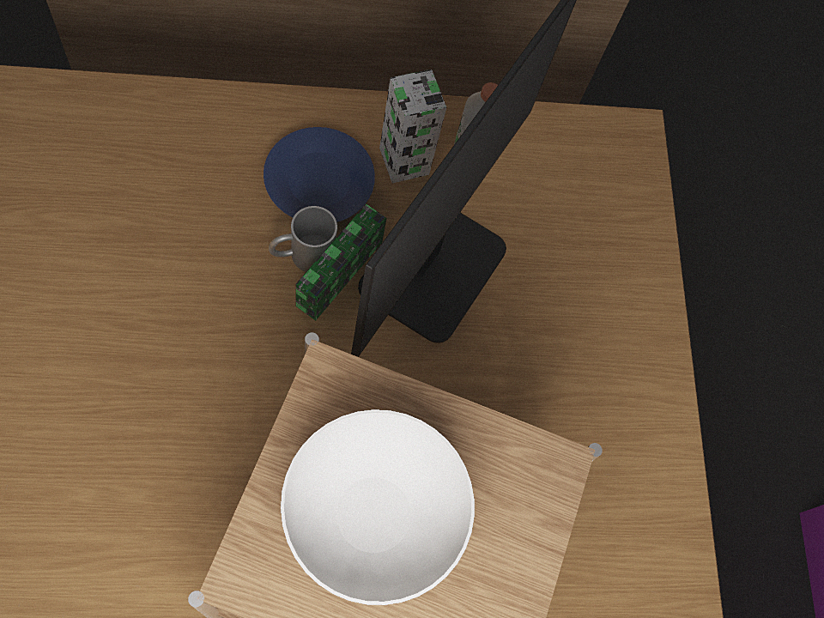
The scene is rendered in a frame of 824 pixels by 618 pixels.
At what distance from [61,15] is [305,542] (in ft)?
4.90

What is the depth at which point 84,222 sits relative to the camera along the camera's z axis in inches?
57.96

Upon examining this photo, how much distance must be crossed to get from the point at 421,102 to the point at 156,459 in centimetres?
65.1

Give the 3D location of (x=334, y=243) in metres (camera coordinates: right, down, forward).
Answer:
(-0.117, -0.099, 1.412)

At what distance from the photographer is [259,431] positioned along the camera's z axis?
1380mm

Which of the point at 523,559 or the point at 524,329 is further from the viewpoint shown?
the point at 524,329

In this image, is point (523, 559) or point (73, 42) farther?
point (73, 42)

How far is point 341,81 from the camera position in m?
2.19

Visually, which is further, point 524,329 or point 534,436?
point 524,329

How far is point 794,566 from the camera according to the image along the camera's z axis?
6.675 feet

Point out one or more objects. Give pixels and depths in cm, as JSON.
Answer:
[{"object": "monitor", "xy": [440, 206], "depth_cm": 117.8}, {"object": "box", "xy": [340, 262], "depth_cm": 140.1}]

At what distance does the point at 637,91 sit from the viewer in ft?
8.08

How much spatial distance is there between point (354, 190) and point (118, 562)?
677 millimetres

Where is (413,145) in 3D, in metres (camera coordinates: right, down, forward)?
(0.002, -0.257, 1.466)

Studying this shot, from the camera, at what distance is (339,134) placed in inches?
61.61

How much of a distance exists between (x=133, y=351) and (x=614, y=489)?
75.4 centimetres

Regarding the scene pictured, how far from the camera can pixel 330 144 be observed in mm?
1565

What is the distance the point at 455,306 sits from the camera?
1.48m
